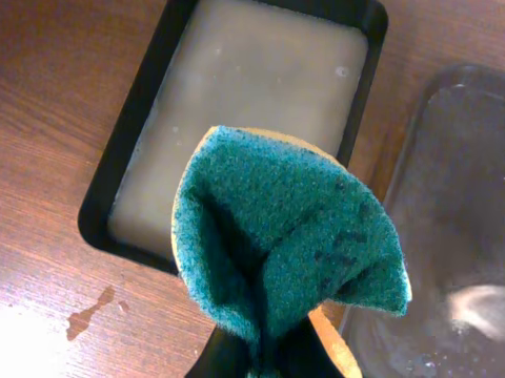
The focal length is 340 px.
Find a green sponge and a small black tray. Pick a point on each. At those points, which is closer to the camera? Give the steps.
Green sponge: pixel (284, 236), depth ≈ 7.7 cm
Small black tray: pixel (359, 19), depth ≈ 31.0 cm
Depths: 7.7 < 31.0
Closer to the camera: green sponge
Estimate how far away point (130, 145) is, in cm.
29.7
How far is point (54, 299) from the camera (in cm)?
28.6
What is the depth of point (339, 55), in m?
0.32
